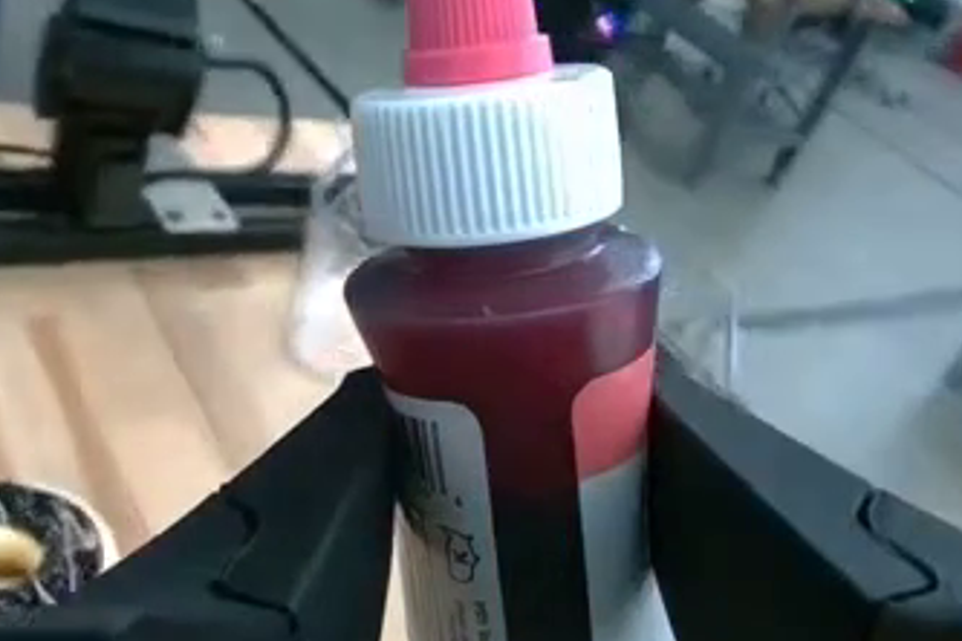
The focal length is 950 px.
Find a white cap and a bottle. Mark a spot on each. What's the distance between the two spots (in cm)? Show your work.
White cap: at (486, 157), depth ≈ 8.7 cm
Bottle: at (504, 298), depth ≈ 8.8 cm
Offset across the image ≈ 1.3 cm
Depth offset = 8.8 - 8.7 = 0.1 cm
Distance = sqrt(offset across the image^2 + depth offset^2) = sqrt(1.3^2 + 0.1^2) = 1.3 cm
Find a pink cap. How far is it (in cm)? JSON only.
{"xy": [472, 27], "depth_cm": 8.9}
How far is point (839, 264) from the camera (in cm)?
344.9
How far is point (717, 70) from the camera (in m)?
3.46
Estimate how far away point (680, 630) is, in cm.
9.1
